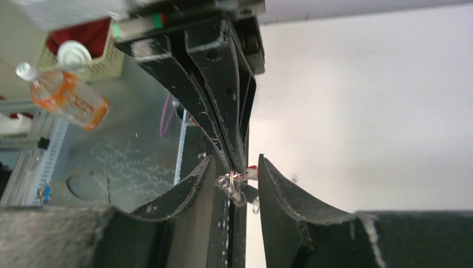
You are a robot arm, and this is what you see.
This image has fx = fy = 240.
Query: Would the NumPy slice img[:, :img.shape[1] // 2] include the orange bottle at <63, 95>?
Result: Yes.
Query: If you guide a person sharing the camera's view toward the wicker basket at <101, 69> by clock directions, with 12 straight ahead, is it closer to 9 o'clock or 3 o'clock?
Result: 9 o'clock.
